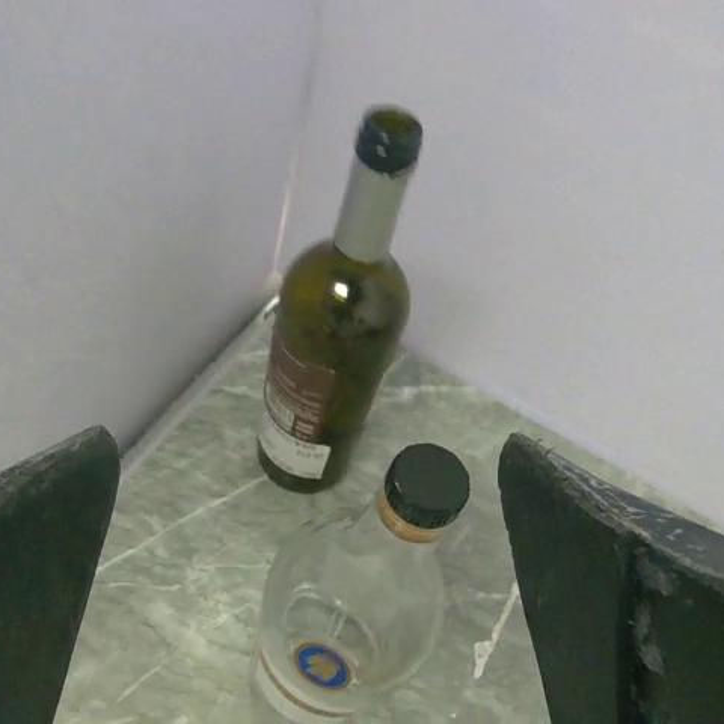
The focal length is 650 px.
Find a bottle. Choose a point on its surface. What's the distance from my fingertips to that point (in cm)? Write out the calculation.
Where the fingertips would meet: pixel (306, 442), depth ≈ 14.9 cm
Bottle: pixel (341, 312), depth ≈ 34.1 cm
Forward = object depth − fingertip depth = 34.1 − 14.9 = 19.2 cm
Right of the fingertips ≈ 1.1 cm
Down from the fingertips ≈ -4.5 cm
Distance = √(forward² + right² + down²) = √(19.2² + 1.1² + (-4.5)²) = 19.8 cm
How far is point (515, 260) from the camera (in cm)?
48.7
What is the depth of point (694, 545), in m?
0.08
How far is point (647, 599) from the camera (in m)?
0.08
